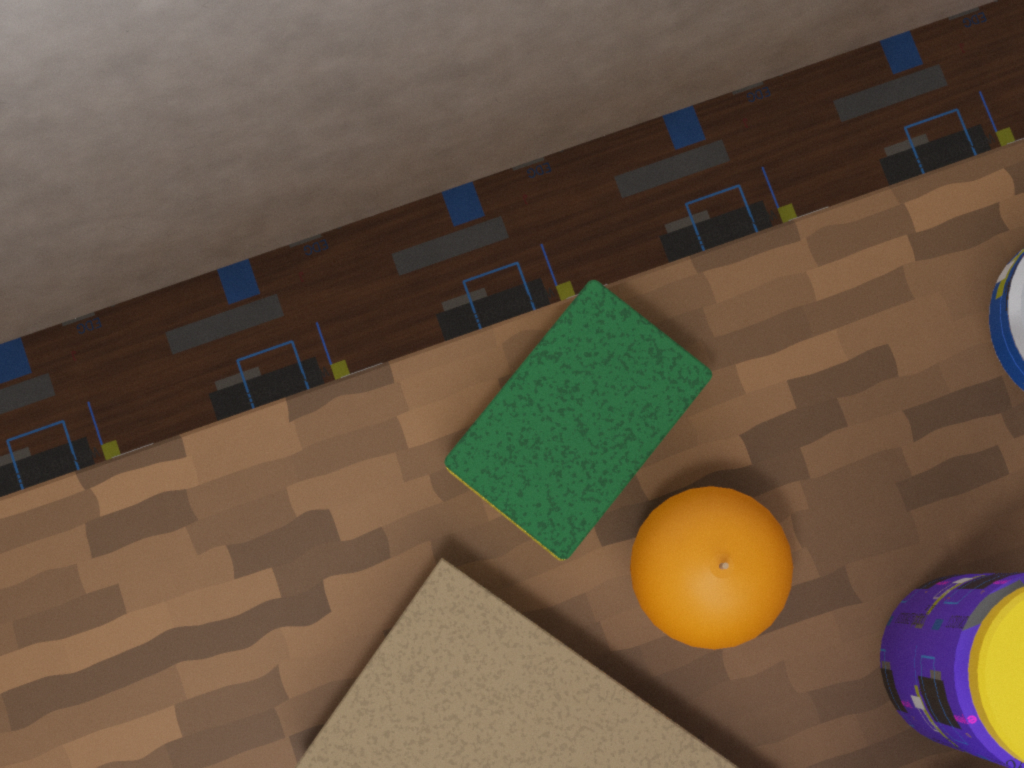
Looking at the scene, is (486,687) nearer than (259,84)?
Yes

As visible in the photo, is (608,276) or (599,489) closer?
(599,489)

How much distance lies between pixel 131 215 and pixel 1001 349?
90.3 centimetres

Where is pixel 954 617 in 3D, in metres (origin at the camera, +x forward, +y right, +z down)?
(0.570, 0.169, 0.089)

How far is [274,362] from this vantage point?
162.0cm

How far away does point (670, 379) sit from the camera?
65.4 centimetres

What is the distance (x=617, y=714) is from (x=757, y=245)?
8.79 inches

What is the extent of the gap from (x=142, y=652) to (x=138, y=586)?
0.096ft

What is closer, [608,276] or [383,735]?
[383,735]

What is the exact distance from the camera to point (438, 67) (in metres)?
1.268

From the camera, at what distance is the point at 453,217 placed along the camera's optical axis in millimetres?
1643

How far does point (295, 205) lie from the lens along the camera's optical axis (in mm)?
1507

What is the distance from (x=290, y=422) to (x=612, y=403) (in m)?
0.147

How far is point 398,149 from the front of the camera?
1.447 metres

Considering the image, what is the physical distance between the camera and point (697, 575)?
607mm

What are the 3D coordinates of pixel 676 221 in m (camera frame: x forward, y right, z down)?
(1.644, 0.181, -0.179)

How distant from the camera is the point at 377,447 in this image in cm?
67.6

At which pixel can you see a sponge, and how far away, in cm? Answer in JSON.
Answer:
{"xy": [577, 420], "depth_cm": 65.1}
